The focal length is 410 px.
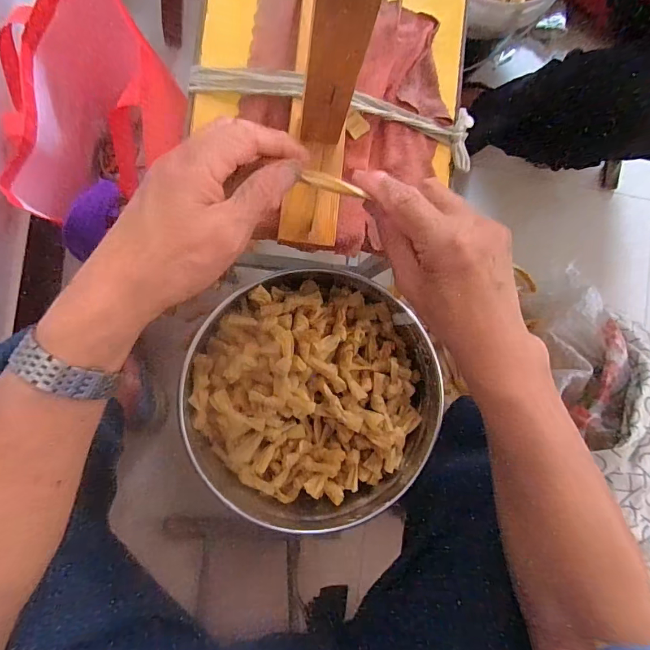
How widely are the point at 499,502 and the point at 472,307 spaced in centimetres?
16.0

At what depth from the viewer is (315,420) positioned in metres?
0.51

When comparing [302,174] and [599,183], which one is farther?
[599,183]

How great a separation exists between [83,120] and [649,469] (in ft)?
2.96

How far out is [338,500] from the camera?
0.48m

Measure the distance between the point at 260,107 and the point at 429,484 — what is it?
0.43 metres

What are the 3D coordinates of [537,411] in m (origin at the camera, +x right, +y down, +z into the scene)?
(0.135, 0.055, 0.259)

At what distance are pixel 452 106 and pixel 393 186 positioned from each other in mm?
181

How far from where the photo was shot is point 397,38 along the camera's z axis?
0.37 metres

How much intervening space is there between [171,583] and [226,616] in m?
0.10

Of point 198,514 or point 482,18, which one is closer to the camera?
point 482,18

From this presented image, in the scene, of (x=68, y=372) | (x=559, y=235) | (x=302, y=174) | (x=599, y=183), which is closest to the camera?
(x=68, y=372)

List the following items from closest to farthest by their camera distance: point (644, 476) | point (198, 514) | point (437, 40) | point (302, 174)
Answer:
point (302, 174), point (437, 40), point (644, 476), point (198, 514)

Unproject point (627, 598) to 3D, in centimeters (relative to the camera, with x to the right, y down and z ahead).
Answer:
(19.3, 17.4, 26.0)

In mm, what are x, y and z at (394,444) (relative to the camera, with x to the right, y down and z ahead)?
(83, 143, 486)

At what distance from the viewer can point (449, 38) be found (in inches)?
14.84

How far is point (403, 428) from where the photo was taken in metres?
0.50

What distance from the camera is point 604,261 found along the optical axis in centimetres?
93.0

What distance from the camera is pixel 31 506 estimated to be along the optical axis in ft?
0.72

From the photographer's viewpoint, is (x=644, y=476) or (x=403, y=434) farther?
(x=644, y=476)

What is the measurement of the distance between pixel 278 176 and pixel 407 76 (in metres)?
0.20

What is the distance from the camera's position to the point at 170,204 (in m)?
0.21

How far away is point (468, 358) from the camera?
0.27 metres
